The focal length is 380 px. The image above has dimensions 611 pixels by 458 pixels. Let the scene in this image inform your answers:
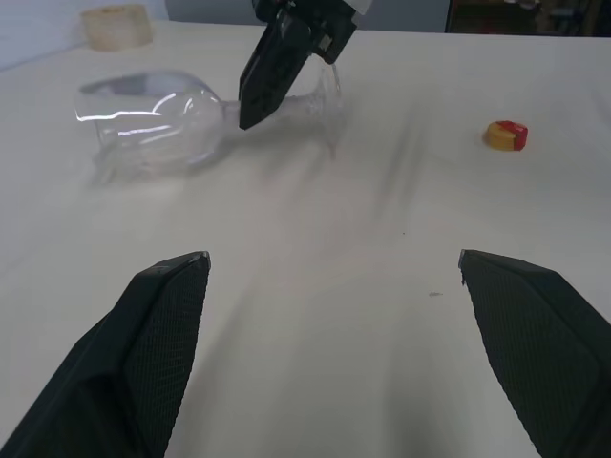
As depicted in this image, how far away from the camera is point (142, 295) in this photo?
0.229 feet

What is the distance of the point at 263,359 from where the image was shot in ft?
0.558

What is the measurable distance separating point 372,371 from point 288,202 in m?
0.134

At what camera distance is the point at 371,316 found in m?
0.184

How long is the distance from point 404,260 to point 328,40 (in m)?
0.149

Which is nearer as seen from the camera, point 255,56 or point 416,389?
point 416,389

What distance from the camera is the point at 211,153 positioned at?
0.978ft

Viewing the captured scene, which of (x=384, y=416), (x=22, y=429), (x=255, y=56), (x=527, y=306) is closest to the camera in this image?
(x=22, y=429)

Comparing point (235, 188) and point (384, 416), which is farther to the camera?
point (235, 188)

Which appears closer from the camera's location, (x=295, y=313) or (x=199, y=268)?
(x=199, y=268)

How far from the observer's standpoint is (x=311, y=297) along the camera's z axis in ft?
0.645

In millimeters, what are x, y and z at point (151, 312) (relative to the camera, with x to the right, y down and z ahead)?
(-27, 15, 66)

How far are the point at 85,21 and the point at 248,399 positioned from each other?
714 millimetres

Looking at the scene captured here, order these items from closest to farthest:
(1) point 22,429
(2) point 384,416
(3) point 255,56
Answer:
(1) point 22,429
(2) point 384,416
(3) point 255,56

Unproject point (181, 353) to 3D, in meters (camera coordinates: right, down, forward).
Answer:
(-0.027, 0.027, 0.081)

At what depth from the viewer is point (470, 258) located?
98 mm

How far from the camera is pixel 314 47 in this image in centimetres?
24.2

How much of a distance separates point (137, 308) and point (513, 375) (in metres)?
0.076

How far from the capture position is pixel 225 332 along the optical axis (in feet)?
0.591

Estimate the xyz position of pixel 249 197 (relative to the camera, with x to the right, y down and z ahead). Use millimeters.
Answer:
(-39, -24, 265)

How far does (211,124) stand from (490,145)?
0.743 ft

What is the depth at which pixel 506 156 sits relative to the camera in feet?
0.973

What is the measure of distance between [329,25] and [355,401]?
0.217 metres
